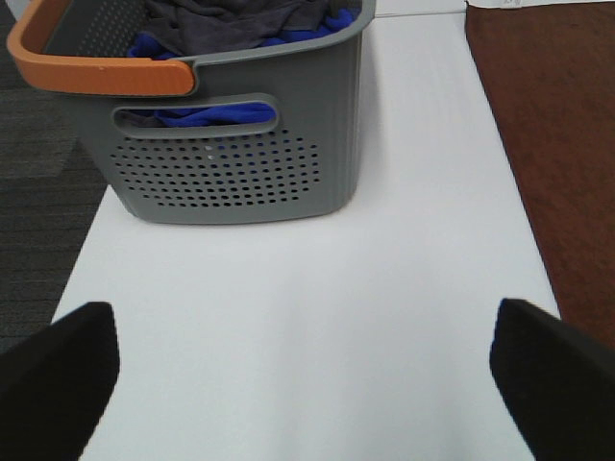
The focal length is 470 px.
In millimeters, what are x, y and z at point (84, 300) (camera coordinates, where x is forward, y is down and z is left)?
(426, 81, 197)

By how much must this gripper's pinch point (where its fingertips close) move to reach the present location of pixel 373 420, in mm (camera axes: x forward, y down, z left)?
(217, 117, -48)

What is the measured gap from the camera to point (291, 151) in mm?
381

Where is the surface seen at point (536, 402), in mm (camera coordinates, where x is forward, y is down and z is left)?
(103, 42, -50)

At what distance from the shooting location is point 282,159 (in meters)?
0.387

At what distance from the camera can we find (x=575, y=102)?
53.3 cm

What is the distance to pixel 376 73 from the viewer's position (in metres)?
0.602

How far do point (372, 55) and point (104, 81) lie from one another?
0.400m

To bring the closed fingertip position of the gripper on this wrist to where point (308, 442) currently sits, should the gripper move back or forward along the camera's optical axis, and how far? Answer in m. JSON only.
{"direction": "forward", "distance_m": 0.212}

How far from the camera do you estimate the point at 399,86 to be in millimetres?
580

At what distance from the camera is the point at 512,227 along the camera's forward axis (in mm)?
434

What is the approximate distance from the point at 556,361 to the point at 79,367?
3.85 inches

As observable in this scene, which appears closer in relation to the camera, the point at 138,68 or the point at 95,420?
the point at 95,420

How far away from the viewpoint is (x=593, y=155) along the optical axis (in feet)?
1.576

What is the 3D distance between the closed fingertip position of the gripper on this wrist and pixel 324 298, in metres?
0.287

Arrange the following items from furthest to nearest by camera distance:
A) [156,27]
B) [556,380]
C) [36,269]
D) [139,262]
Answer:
[36,269]
[156,27]
[139,262]
[556,380]

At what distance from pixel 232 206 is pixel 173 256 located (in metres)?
0.075

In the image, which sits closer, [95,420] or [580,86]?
[95,420]

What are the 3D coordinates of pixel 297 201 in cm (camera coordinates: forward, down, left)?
(43.3, -0.8, 0.8)

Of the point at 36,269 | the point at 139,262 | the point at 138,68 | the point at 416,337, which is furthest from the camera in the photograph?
the point at 36,269

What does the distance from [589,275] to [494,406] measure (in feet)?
0.474

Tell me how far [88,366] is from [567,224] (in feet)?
1.414

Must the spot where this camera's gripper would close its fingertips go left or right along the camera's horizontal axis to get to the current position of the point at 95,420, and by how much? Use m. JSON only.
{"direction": "left", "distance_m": 0.048}

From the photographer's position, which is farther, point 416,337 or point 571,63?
point 571,63

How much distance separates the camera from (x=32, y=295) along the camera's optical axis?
131.6 centimetres

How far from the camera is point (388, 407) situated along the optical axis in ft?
1.124

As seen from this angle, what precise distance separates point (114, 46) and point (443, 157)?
0.361 metres
